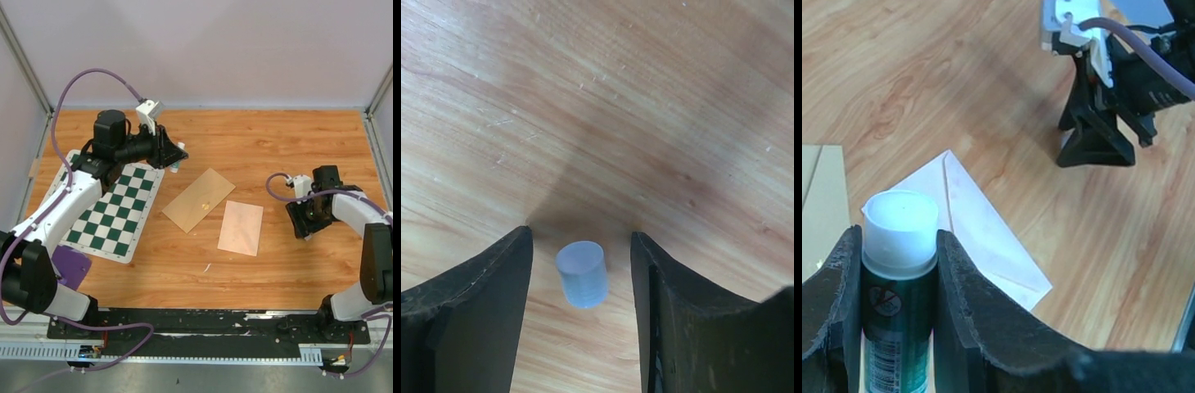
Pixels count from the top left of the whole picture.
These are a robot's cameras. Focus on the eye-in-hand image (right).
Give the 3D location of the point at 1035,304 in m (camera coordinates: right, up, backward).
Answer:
(0.031, -0.098, -0.469)

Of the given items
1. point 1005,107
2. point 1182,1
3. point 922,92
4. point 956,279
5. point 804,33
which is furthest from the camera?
point 1005,107

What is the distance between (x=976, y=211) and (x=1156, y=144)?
0.291 metres

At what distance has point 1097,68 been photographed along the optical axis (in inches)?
16.85

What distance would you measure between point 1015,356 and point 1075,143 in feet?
1.428

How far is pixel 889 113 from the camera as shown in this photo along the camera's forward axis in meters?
0.449

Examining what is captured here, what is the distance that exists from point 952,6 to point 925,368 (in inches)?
18.81

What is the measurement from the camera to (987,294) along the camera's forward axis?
0.318ft

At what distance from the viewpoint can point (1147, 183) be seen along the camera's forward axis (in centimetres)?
61.5

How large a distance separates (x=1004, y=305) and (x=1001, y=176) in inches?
16.03

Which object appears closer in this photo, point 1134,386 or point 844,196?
point 1134,386

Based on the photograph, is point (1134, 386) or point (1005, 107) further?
point (1005, 107)

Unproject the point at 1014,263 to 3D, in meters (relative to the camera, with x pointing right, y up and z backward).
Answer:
(0.012, -0.061, -0.471)

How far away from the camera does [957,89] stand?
1.656 ft

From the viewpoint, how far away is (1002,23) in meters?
0.574

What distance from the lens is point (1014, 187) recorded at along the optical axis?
0.502 meters

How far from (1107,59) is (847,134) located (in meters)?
0.230

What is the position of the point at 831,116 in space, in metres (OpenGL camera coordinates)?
(-0.145, 0.069, -0.414)

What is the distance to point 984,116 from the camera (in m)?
0.512

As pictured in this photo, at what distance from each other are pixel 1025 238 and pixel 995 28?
244 mm

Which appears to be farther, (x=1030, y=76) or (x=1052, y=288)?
(x=1030, y=76)

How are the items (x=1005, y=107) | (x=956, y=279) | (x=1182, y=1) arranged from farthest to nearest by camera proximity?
(x=1005, y=107), (x=1182, y=1), (x=956, y=279)

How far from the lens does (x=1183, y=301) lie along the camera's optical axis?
1.903 feet
